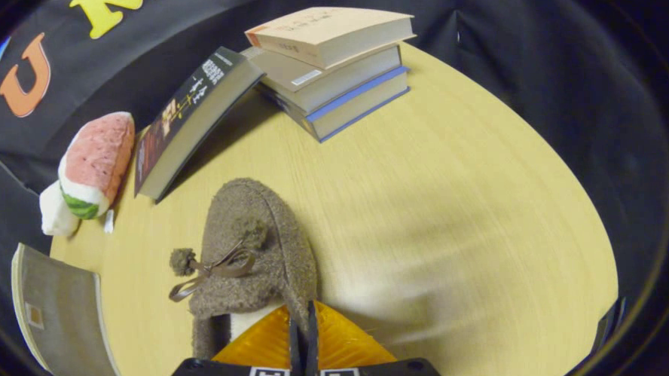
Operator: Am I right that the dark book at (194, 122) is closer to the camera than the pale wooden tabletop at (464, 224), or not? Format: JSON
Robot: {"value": false}
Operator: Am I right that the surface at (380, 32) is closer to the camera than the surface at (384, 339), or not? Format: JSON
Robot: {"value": false}
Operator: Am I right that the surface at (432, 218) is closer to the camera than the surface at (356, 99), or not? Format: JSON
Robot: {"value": true}
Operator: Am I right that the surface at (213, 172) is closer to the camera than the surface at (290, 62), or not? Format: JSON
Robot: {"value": false}
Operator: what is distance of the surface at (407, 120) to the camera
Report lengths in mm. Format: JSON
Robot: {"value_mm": 279}
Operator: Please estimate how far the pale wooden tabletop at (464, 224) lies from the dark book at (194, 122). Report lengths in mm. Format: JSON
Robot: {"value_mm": 324}
